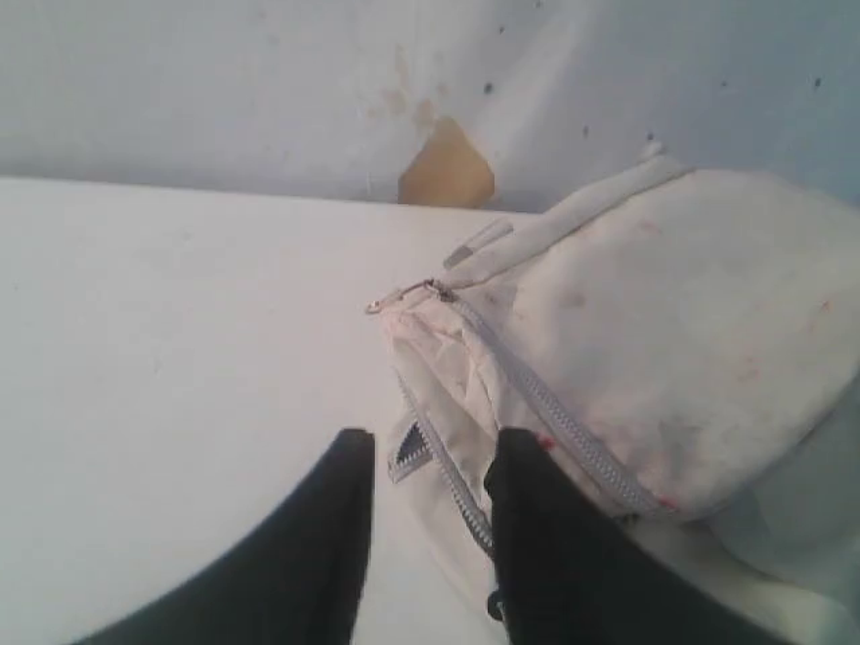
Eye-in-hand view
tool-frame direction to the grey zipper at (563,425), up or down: down
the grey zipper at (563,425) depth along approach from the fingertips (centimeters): 22
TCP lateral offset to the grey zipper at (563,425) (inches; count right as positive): 3
